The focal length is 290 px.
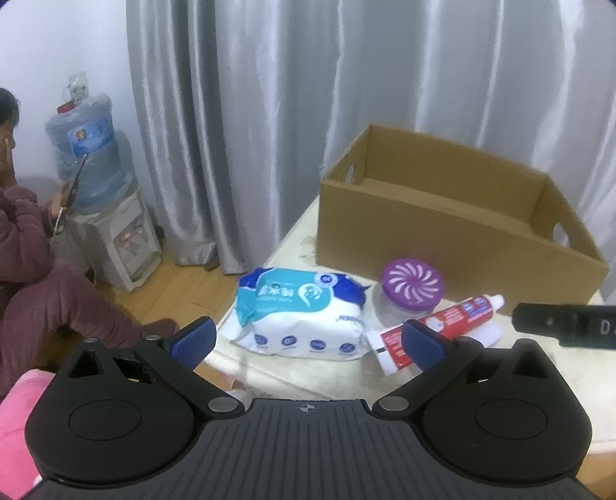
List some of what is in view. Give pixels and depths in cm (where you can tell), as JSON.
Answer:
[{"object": "water dispenser", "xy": [96, 184]}, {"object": "table", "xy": [347, 377], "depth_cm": 23.4}, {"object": "red toothpaste tube", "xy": [434, 326]}, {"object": "purple swirl lid", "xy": [411, 286], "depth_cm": 24.7}, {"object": "cardboard box", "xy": [442, 239]}]

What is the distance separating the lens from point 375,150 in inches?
17.10

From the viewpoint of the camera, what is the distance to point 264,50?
0.46 m

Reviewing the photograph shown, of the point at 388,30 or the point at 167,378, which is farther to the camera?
the point at 388,30

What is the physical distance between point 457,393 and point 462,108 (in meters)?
0.61

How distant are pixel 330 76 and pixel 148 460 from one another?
0.64 meters

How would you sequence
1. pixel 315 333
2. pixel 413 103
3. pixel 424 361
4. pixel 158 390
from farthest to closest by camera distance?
pixel 413 103, pixel 315 333, pixel 424 361, pixel 158 390

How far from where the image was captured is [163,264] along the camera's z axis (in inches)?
38.79

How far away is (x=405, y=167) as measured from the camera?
1.428 feet

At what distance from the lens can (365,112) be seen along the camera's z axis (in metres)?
0.54

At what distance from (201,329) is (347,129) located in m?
0.57

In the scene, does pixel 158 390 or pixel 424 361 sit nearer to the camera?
pixel 158 390

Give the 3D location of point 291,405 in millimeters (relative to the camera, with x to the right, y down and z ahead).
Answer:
(-6, 35, 62)

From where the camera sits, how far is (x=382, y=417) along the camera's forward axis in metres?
0.06

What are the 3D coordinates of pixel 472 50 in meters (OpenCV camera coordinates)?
(0.316, -0.424, 0.394)

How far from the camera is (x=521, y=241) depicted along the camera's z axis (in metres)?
0.23

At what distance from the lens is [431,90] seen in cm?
47.5

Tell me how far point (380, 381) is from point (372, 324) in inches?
2.25
